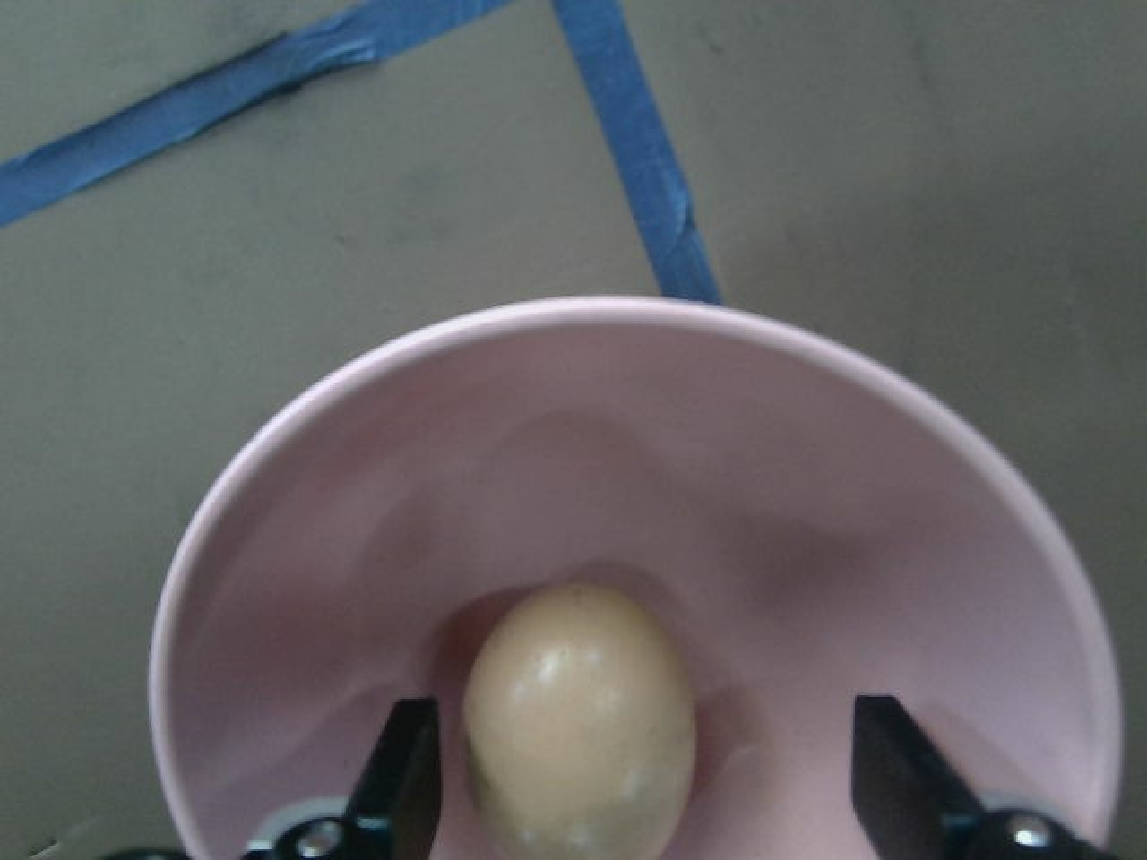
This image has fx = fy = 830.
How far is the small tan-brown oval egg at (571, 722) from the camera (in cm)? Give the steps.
Real span ≈ 4.0 cm
Edge pixels: (463, 722), (694, 722)
Span in the image = 694 - 463 = 231 px
Depth = focal length * real span / span in the image = 830 * 4.0 / 231 = 14.4 cm
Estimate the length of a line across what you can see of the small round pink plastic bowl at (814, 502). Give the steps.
Real span ≈ 12.0 cm
Edge pixels: (167, 578), (1086, 578)
Span in the image = 1086 - 167 = 919 px
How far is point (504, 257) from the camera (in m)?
0.153
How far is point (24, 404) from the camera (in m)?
0.172
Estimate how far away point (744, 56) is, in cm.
14.1
